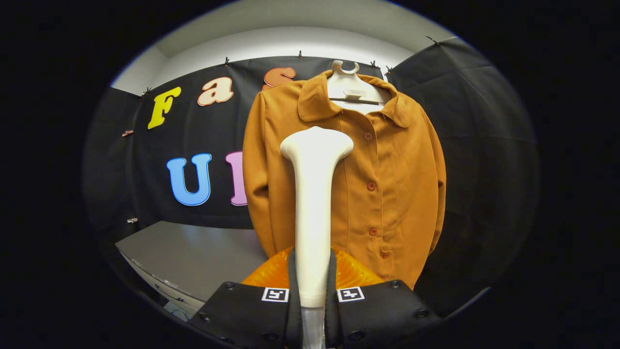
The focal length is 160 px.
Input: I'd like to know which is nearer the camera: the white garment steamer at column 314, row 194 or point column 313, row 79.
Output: The white garment steamer at column 314, row 194
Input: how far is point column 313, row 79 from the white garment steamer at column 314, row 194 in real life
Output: 28.0 cm
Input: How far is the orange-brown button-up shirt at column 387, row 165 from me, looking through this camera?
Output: 26.8 cm
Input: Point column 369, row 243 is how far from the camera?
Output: 25.5 cm
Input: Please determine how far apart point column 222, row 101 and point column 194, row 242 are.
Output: 82.6 cm
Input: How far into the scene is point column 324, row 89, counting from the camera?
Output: 23.8 cm
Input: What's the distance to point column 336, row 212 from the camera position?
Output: 25.7 cm
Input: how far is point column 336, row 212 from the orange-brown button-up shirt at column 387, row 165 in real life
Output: 13.5 cm
